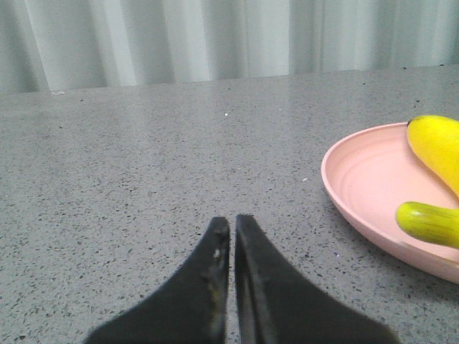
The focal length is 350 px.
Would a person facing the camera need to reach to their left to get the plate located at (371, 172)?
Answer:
yes
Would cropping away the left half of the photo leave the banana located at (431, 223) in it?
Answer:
yes
